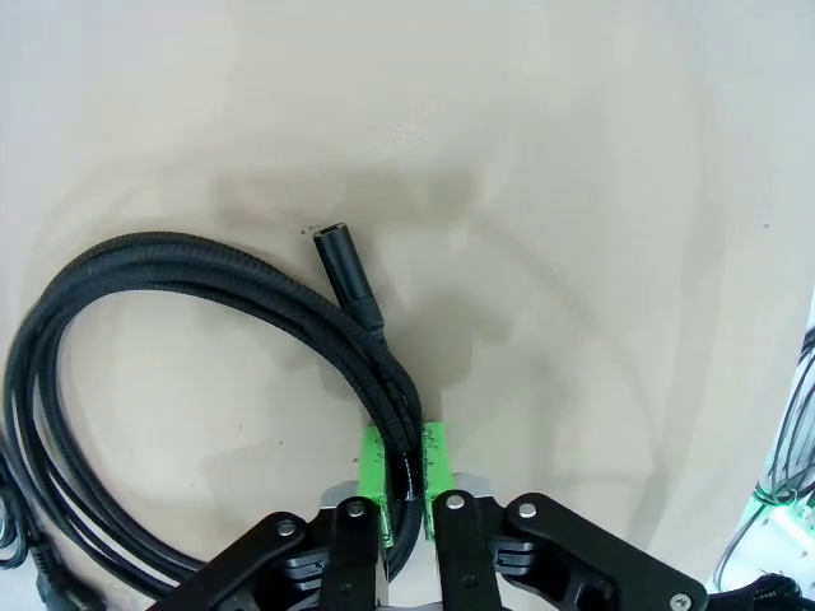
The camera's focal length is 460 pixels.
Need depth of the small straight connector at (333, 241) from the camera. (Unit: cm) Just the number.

12.7

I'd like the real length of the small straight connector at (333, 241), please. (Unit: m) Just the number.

0.033

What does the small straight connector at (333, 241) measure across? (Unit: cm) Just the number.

1.0

